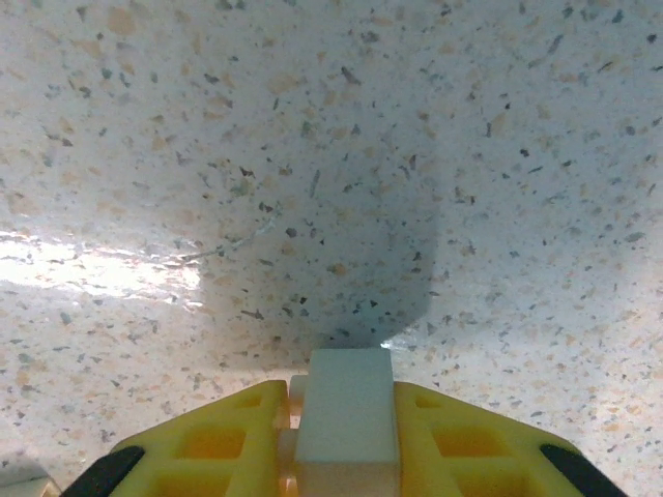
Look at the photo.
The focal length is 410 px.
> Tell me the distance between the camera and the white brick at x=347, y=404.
82 mm
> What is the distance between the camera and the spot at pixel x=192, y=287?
91 mm
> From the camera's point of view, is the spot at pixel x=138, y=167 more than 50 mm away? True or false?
true
